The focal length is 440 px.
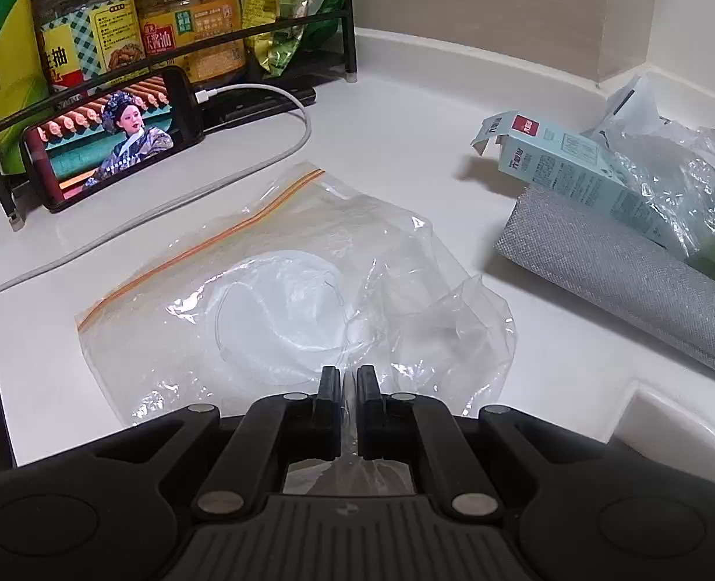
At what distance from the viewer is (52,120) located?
0.28 metres

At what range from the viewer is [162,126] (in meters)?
0.35

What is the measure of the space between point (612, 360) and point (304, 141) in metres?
0.29

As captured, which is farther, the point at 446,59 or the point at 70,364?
the point at 446,59

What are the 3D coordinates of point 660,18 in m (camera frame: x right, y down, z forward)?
(0.379, -0.330, 0.361)

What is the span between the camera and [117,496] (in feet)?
0.18

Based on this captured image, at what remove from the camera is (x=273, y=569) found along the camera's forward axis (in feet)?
0.15

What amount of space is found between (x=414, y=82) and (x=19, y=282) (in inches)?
16.93

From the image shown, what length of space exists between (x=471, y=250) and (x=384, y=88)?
0.29 m

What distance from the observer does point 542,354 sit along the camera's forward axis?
0.615 ft

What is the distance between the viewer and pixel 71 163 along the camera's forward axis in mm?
301

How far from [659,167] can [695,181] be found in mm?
26

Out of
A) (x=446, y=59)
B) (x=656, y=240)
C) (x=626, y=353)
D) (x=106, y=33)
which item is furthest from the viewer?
(x=446, y=59)

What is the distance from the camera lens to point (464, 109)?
401 mm

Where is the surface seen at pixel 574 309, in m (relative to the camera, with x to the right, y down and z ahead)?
(0.112, 0.011, 0.205)

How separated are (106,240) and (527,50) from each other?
0.39 m

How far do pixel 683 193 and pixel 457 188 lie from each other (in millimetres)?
155

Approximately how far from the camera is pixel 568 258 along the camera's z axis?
0.19 meters

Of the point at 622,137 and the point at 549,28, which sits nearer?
the point at 622,137

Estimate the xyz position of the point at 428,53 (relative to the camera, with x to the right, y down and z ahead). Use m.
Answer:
(0.076, -0.249, 0.408)

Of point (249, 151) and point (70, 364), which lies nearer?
point (70, 364)

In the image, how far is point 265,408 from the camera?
9.7cm

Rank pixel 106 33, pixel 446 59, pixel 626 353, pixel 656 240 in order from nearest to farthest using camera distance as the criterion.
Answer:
pixel 626 353 < pixel 656 240 < pixel 106 33 < pixel 446 59
